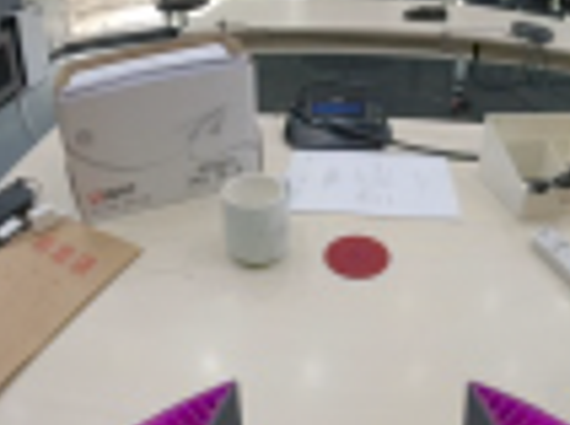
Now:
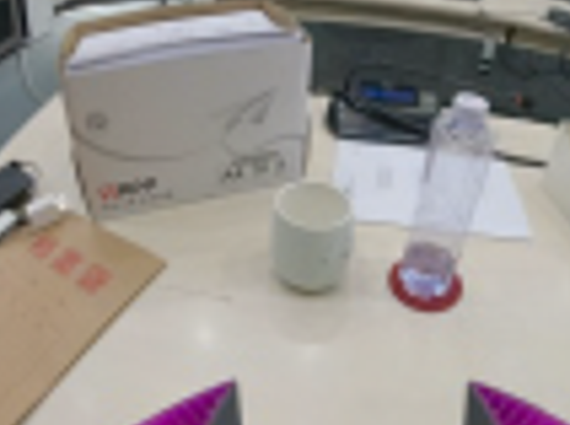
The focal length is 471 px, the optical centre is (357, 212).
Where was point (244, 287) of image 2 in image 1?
[204, 265]
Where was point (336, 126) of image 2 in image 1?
[292, 139]
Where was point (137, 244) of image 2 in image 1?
[120, 238]
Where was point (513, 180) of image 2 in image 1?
[450, 171]
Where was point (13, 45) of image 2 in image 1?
[12, 92]
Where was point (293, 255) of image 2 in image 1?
[238, 233]
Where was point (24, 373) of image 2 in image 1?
[23, 335]
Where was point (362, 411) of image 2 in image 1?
[293, 354]
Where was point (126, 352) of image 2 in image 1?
[106, 316]
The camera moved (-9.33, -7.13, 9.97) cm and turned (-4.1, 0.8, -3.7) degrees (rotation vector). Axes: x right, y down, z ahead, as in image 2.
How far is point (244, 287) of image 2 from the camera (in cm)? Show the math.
Match in image 1: (204, 265)
Lens distortion: too large to triangulate
Estimated depth ≈ 51.8 cm
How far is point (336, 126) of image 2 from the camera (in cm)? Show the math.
Match in image 1: (292, 139)
Lens distortion: small
Corrected for the turn = (292, 139) rotated by (4.1, -0.8, 3.7) degrees = (290, 100)
Parallax in x = 290 − 336 = -46 px
Pixels from centre = 290 − 357 = -67 px
Depth = (focal length × move right − pixels from centre × move ahead) / parallax = (471 × (-9.33) − (-67) × 9.97) / (-46) = (-4394.43 − (-667.99)) / (-46) = -3726.44 / (-46) = 81.0 cm
